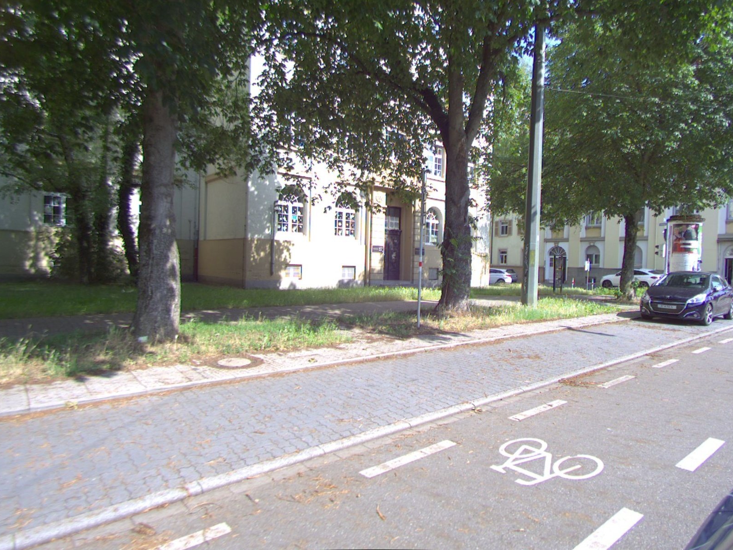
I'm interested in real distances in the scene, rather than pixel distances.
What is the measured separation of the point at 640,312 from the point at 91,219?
18.4 m

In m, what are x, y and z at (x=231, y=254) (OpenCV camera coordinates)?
(-6.36, -0.95, 21.65)

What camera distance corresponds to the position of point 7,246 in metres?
20.4

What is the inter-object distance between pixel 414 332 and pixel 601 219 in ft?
125

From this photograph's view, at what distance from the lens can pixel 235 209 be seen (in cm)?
2156

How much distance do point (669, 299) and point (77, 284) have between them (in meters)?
21.0

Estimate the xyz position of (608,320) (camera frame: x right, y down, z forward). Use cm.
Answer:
(654, 118, 1214)

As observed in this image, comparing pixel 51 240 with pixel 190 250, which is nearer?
pixel 51 240

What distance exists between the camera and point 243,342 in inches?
282

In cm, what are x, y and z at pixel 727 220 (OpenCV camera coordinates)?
(2639, -382, 3260)

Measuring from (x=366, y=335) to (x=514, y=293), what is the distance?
1535 centimetres

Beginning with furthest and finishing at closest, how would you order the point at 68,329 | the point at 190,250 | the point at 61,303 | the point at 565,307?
the point at 190,250 > the point at 565,307 > the point at 61,303 > the point at 68,329

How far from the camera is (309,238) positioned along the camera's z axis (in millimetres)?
22605

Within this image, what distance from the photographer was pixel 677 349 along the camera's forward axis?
8713mm

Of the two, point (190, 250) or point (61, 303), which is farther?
point (190, 250)

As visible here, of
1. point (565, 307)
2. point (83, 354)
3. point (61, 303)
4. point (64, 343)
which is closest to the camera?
point (83, 354)

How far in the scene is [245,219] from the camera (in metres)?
20.6

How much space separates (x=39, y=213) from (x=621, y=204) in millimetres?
26079

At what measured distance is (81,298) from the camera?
13.4 meters

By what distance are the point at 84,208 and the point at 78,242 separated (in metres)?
3.68

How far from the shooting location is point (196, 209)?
25323mm

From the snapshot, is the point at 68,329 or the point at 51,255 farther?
the point at 51,255

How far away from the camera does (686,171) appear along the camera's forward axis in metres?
20.7
